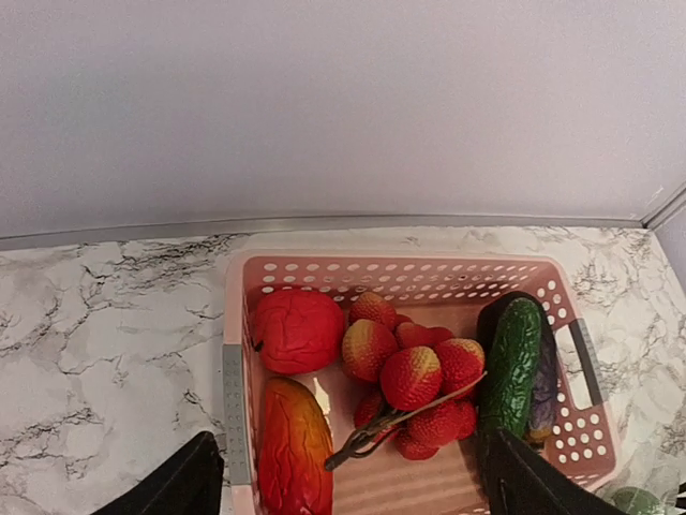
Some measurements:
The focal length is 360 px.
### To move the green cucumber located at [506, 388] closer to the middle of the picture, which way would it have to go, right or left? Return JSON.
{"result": "left"}

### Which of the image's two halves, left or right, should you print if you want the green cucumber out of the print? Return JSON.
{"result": "left"}

